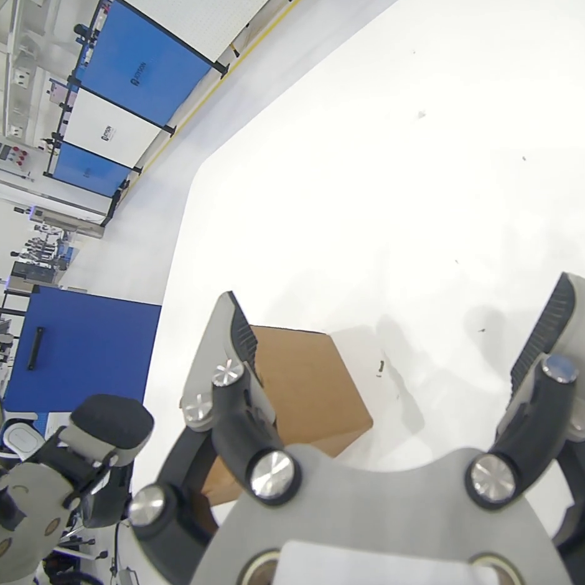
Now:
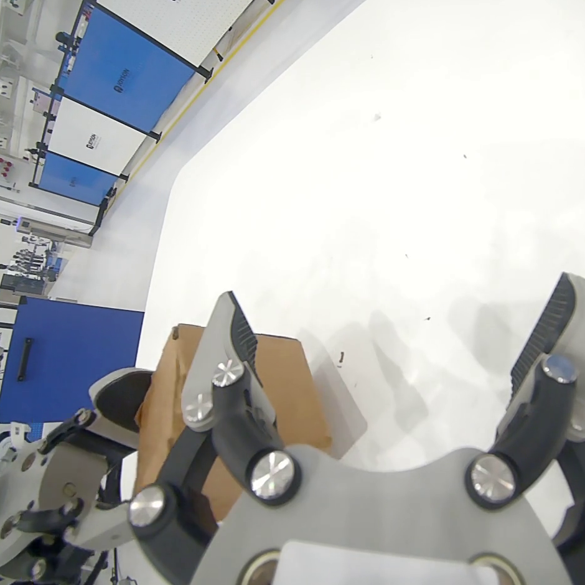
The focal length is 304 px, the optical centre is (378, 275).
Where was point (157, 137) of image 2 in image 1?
[172, 131]
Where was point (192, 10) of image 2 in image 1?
[211, 6]
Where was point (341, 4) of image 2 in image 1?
[361, 2]
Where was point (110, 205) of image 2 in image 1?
[122, 196]
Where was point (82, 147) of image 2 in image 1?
[97, 139]
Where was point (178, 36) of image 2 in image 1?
[195, 31]
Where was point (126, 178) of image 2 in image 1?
[139, 170]
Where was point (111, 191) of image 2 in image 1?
[124, 183]
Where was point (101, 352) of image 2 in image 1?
[112, 343]
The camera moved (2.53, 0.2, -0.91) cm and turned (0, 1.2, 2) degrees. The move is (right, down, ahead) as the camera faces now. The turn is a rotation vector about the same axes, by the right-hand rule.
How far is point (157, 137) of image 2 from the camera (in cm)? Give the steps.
Same point in image 1: (172, 131)
Lens distortion: too large to triangulate
Depth by eye ≈ 365.3 cm
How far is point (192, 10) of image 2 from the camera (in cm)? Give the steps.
Same point in image 1: (211, 6)
Lens distortion: too large to triangulate
Depth by eye ≈ 247.1 cm
